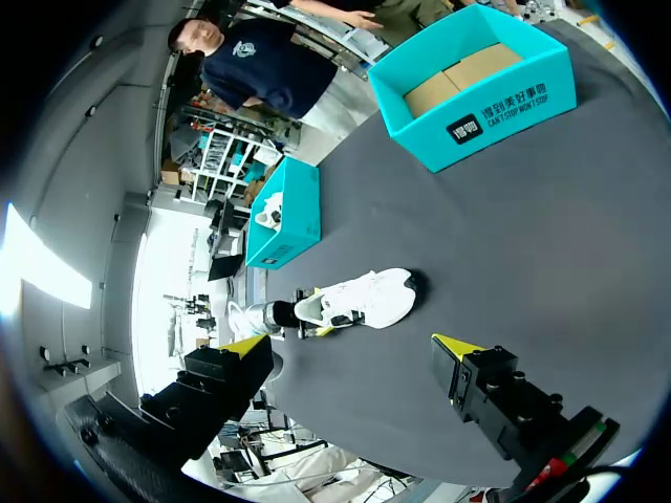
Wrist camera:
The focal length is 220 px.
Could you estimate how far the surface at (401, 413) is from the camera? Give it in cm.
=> Around 37.0 centimeters.
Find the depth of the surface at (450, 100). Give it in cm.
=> The depth is 23.7 centimeters.
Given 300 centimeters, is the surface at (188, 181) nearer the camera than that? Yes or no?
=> no
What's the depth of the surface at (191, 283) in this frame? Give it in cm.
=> 334.2 centimeters.
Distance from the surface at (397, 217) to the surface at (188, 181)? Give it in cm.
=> It's about 512.0 centimeters.
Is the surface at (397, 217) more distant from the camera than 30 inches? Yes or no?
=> no
